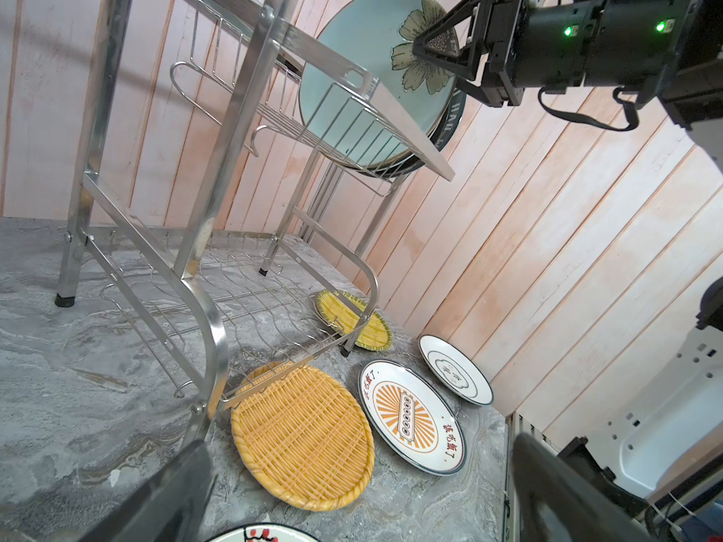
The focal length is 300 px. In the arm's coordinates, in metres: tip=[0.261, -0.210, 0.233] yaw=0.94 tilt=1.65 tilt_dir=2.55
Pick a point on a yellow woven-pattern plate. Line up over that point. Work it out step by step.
Yellow woven-pattern plate: at (303, 441)
Where the gripper would land: below the picture
Gap right in the picture ≈ 0.041 m
Gap up in the picture ≈ 0.192 m
Picture right, in the arm's axes = (cos(yaw), sin(yaw)) = (cos(0.94), sin(0.94)) = (0.590, 0.808)
Picture up, in the arm's axes = (-sin(yaw), cos(yaw)) = (-0.808, 0.590)
Move = gap right × picture right + gap up × picture up = 0.041 × (0.590, 0.808) + 0.192 × (-0.808, 0.590) = (-0.131, 0.146) m
Target = tip + move = (0.261, -0.210) + (-0.131, 0.146) = (0.130, -0.064) m
Length of the move = √((-0.131)² + 0.146²) = 0.196 m
Already lined up (within 0.02 m)? 0.196 ≥ 0.02, so no
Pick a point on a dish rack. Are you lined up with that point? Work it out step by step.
Dish rack: at (195, 292)
Where the gripper would land: below the picture
Gap right in the picture ≈ -0.104 m
Gap up in the picture ≈ 0.144 m
Picture right, in the arm's axes = (cos(yaw), sin(yaw)) = (cos(0.94), sin(0.94)) = (0.590, 0.808)
Picture up, in the arm's axes = (-sin(yaw), cos(yaw)) = (-0.808, 0.590)
Move = gap right × picture right + gap up × picture up = -0.104 × (0.590, 0.808) + 0.144 × (-0.808, 0.590) = (-0.178, 0.001) m
Target = tip + move = (0.261, -0.210) + (-0.178, 0.001) = (0.083, -0.209) m
Length of the move = √((-0.178)² + 0.001²) = 0.178 m
Lined up (within 0.02 m)? 0.178 ≥ 0.02, so no
